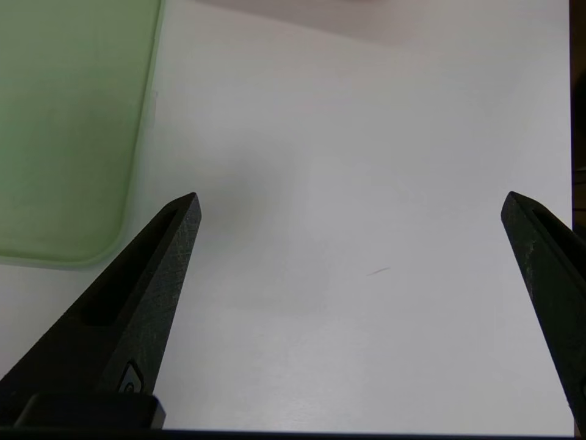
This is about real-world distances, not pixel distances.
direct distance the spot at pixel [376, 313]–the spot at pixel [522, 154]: 9 in
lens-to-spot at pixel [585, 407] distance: 3 in
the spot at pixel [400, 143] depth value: 14 in
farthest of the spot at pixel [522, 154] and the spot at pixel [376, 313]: the spot at pixel [522, 154]
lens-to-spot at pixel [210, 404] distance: 11 in
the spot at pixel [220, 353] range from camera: 12 in
